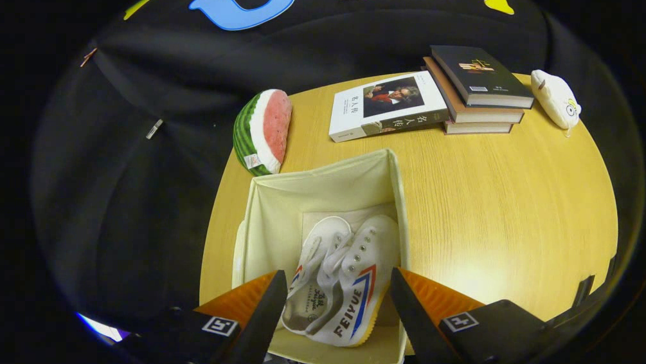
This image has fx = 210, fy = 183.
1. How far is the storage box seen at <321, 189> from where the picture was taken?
12.5 inches
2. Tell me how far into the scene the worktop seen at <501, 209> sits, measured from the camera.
11.0 inches
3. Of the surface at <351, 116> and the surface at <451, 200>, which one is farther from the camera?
The surface at <351, 116>
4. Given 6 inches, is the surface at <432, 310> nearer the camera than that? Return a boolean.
True
